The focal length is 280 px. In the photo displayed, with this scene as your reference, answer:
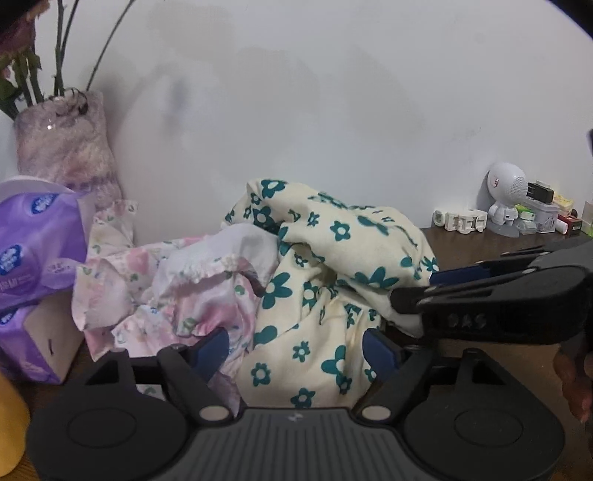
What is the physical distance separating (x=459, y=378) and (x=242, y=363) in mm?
112

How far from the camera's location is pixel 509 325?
82mm

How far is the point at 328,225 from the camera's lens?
184mm

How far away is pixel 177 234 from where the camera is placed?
0.366m

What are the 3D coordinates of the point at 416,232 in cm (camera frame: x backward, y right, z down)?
(-24.9, 11.7, -3.5)

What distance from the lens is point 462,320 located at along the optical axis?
105mm

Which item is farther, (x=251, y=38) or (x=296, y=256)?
(x=251, y=38)

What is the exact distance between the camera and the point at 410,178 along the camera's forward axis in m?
0.396

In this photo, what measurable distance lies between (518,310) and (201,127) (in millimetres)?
367

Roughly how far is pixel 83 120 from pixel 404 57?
0.432m

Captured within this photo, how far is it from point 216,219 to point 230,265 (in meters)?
0.249

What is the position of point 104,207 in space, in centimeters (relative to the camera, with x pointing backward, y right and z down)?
(-23.5, -20.3, -6.4)

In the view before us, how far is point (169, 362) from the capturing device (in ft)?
0.273

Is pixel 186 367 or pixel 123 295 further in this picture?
pixel 123 295

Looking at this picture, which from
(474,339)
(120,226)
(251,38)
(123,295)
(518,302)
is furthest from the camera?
(251,38)

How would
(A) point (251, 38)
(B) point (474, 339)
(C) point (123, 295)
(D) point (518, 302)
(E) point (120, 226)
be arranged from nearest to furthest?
(D) point (518, 302)
(B) point (474, 339)
(C) point (123, 295)
(E) point (120, 226)
(A) point (251, 38)

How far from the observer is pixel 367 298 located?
18.6 centimetres

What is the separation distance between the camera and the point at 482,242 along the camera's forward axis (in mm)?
371

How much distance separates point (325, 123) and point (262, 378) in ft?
1.075

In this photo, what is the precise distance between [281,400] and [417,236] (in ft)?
0.627

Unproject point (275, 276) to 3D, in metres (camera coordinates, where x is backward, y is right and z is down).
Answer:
(-0.181, -0.014, 0.006)

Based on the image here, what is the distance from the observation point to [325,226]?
0.604ft
